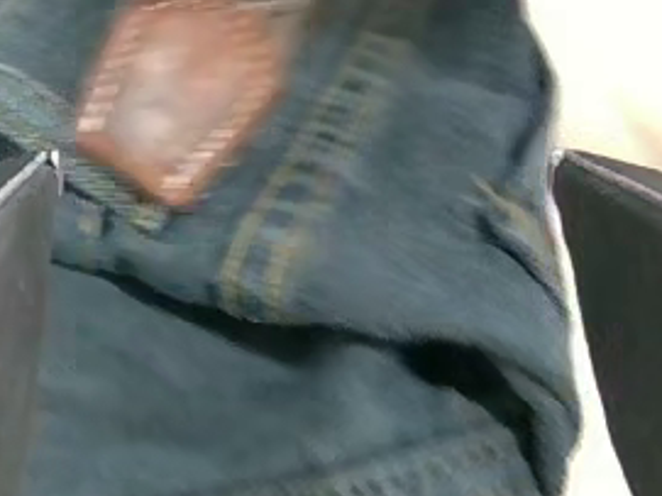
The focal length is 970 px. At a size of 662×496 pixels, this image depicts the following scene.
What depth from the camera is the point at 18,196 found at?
82 mm

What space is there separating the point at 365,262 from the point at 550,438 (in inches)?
1.61

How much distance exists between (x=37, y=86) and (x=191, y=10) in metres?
0.037

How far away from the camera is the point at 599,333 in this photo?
0.314 ft

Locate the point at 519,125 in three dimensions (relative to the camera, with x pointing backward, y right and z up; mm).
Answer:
(-212, 40, 27)

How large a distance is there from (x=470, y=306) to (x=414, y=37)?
0.268ft

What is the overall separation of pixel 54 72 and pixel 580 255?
4.94 inches

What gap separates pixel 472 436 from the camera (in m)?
0.162

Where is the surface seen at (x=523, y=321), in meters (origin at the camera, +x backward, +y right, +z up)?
(-0.167, 0.031, -0.012)

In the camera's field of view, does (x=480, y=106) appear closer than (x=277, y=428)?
No

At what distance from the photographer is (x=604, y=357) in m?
0.094

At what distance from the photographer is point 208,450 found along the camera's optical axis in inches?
5.77

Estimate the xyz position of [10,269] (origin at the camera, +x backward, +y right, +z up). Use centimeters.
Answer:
(-7.9, -2.7, -0.2)

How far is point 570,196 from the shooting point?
102 millimetres

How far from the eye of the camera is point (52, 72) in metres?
0.189

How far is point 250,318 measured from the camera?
16.1cm

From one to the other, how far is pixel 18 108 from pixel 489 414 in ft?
0.332

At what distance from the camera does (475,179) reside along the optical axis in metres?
0.194

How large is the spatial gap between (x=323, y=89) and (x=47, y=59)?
0.059 metres
